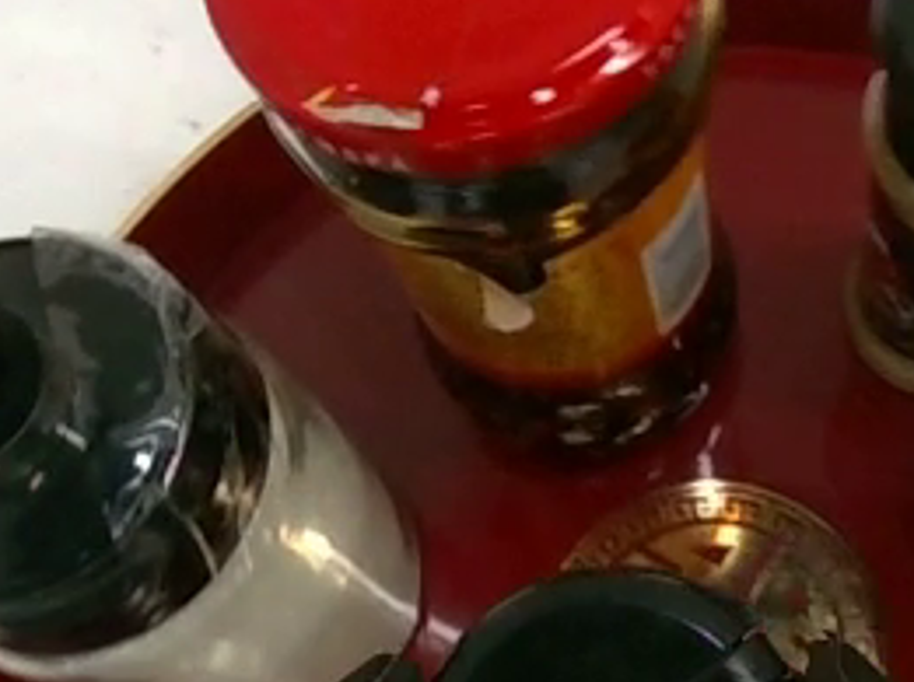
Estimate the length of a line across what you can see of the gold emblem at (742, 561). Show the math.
Real size ≈ 5.7 cm
Endpoints: (622, 509), (876, 619)
Apparent size = √((876 − 622)² + (619 − 509)²) = 277 px
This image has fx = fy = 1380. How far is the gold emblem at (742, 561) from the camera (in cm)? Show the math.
Distance from the camera = focal length × real size / apparent size = 1380 × 5.7 / 277 = 28.4 cm
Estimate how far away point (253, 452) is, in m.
0.199
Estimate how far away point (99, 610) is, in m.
0.186
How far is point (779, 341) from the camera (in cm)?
29.8
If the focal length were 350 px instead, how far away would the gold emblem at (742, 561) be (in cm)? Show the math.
Distance from the camera = focal length × real size / apparent size = 350 × 5.7 / 277 = 7.2 cm
